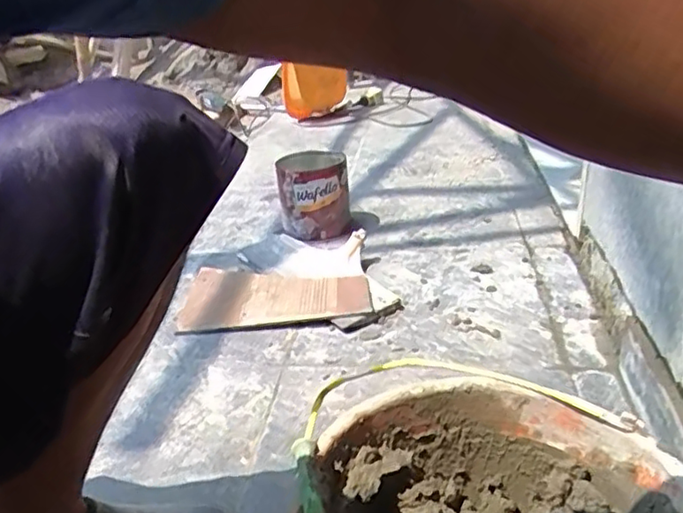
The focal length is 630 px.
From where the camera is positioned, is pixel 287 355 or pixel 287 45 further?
pixel 287 355

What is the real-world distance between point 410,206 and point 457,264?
377mm

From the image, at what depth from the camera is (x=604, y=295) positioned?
0.98 metres

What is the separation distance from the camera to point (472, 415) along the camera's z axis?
549mm

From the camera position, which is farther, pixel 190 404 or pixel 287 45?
pixel 190 404

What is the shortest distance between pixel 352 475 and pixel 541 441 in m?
0.16

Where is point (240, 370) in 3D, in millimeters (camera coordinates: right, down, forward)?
(-150, 169, 935)

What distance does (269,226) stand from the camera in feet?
4.78

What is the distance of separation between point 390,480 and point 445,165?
4.431ft

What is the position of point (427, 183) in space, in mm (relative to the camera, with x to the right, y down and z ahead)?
(229, -195, 1676)

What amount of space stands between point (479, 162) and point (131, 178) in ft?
5.27

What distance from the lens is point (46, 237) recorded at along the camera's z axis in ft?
1.28

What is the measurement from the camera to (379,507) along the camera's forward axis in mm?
508

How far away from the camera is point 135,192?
40.7 cm

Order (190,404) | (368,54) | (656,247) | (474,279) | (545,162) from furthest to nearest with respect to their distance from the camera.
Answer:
(545,162), (474,279), (190,404), (656,247), (368,54)

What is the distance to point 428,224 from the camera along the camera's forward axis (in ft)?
4.67

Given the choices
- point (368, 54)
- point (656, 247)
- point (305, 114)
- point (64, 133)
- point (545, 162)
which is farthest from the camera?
point (305, 114)

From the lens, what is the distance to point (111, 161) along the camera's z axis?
388 millimetres

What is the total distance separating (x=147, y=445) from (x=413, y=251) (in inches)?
25.86

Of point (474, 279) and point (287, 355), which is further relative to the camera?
point (474, 279)

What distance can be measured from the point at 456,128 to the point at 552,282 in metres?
1.29

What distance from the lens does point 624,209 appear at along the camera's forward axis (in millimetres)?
883

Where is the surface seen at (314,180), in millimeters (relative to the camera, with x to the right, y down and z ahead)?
(-55, -158, 1313)
